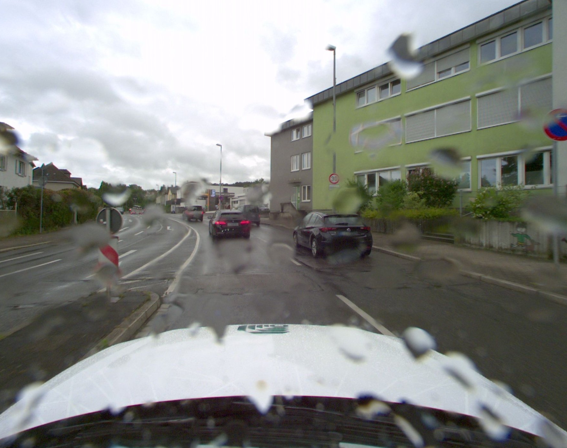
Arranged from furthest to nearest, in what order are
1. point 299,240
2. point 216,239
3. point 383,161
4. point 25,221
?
point 383,161 → point 25,221 → point 216,239 → point 299,240

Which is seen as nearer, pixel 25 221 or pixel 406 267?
pixel 406 267

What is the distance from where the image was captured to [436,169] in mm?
18288

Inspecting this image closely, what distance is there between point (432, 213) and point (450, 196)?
2776mm

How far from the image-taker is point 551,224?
8629mm

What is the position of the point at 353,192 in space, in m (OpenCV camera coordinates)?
(4.43, -2.06, 20.48)

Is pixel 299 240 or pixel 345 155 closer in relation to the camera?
pixel 299 240

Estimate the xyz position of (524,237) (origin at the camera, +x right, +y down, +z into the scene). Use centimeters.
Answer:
(666, 33, 928)

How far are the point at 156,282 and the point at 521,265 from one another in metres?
8.02

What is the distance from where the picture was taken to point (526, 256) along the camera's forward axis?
9.04m

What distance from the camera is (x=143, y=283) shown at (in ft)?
15.9

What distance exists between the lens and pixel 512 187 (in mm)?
15863

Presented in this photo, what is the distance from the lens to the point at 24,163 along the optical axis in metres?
28.5

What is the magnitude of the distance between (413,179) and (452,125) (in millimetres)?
4210

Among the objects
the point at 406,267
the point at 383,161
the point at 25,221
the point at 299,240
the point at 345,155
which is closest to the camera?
the point at 406,267

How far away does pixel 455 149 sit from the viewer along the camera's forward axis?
58.2 ft

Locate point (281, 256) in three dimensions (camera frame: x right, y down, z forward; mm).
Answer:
(-106, 1007, 10206)

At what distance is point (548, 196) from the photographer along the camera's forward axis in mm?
14790

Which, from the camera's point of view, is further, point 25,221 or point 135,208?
point 25,221

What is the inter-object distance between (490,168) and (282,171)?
20.5m

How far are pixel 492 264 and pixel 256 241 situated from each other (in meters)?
9.14

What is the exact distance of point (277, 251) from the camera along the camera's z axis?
1133cm

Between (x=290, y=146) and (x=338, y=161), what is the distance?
10191 mm
